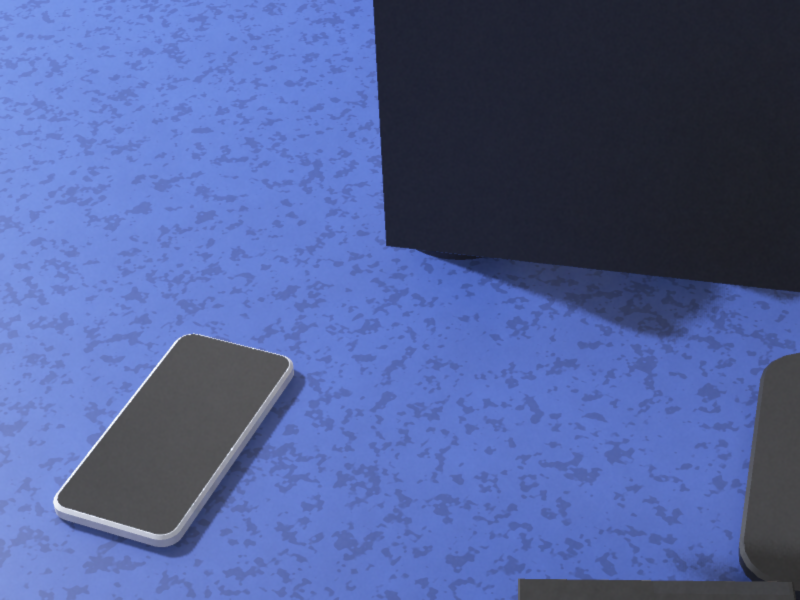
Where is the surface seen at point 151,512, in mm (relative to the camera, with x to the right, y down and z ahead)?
(-122, 104, 920)

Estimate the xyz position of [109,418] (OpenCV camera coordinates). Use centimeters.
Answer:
(-15.2, 6.2, 98.6)

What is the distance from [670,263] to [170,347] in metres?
0.302

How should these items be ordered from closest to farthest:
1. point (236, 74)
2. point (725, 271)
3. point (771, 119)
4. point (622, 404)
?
1. point (771, 119)
2. point (725, 271)
3. point (622, 404)
4. point (236, 74)

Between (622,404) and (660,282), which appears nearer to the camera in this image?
(622,404)

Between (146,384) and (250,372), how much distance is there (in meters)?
0.055

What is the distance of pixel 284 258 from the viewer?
1.088 meters

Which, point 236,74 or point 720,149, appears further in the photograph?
point 236,74

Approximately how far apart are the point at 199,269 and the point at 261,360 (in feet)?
0.332

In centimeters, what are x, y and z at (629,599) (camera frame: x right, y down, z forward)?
(9.5, 12.4, 77.8)

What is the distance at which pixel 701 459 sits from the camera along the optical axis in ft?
3.102

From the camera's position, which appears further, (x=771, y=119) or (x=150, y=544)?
(x=150, y=544)

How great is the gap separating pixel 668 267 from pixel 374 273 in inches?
9.77

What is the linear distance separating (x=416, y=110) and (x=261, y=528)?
0.734 ft

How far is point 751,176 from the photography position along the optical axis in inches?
32.54

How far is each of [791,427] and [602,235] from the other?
16.2 centimetres

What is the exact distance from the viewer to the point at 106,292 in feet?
3.509

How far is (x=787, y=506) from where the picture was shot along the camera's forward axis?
0.904 meters

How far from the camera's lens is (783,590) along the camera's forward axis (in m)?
0.778

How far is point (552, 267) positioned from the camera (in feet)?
3.517

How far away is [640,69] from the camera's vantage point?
80.5cm

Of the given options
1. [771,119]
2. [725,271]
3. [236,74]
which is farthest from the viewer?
[236,74]

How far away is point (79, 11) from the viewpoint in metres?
1.319
